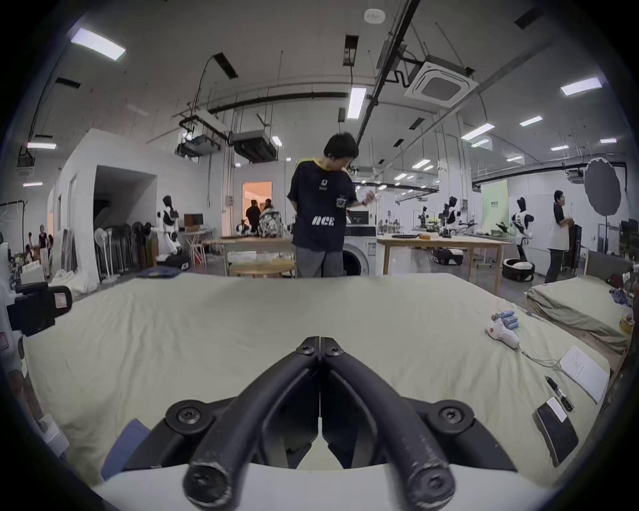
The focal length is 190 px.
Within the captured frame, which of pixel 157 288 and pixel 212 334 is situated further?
pixel 157 288

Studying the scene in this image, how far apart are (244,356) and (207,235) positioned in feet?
19.456

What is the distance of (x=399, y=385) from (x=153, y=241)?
5.357 metres

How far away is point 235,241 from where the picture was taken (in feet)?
5.278

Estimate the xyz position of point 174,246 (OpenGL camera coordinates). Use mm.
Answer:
(-2884, 181, -3045)

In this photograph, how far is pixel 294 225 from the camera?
1361 mm

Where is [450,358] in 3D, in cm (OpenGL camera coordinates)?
(31.1, -24.3, -33.4)

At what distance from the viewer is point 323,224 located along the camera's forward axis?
4.232ft

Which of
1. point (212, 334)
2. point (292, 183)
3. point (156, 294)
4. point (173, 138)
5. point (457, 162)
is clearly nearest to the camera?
point (212, 334)

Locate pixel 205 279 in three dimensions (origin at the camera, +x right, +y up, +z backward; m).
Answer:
(-0.637, -0.134, -0.935)

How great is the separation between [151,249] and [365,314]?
16.869 feet

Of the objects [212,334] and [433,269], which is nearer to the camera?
[212,334]

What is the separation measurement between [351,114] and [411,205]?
4.512 metres

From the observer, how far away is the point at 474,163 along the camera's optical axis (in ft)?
15.692

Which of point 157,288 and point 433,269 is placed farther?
point 433,269

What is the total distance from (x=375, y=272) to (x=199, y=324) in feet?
4.503

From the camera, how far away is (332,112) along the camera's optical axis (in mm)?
5631

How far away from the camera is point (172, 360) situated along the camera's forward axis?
0.312m

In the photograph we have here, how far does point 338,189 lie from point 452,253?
3639mm

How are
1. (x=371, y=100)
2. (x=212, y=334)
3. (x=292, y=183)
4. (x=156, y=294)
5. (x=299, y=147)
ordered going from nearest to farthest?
(x=212, y=334), (x=156, y=294), (x=292, y=183), (x=371, y=100), (x=299, y=147)

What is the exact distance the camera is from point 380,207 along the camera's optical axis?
286.25 inches

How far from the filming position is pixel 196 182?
500.5 centimetres

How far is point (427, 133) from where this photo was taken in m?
5.382
